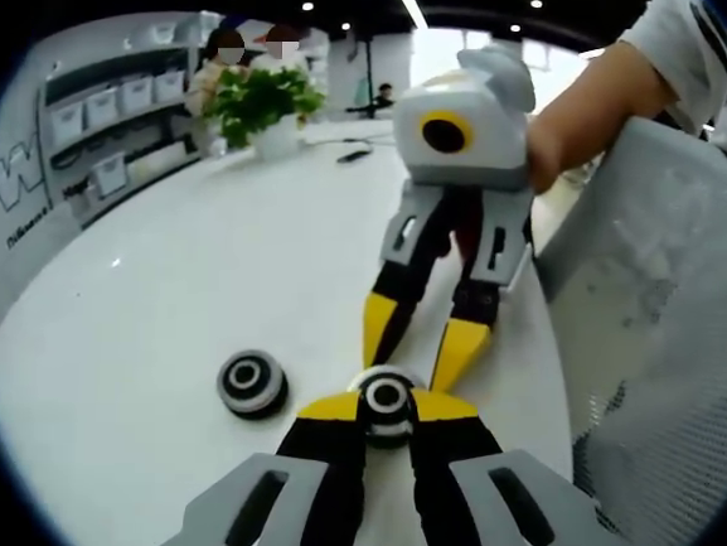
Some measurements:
depth at the surface at column 503, row 435 - 11.0 cm.
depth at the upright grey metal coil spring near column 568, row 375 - Not in frame.
wheel position in the image - column 386, row 402
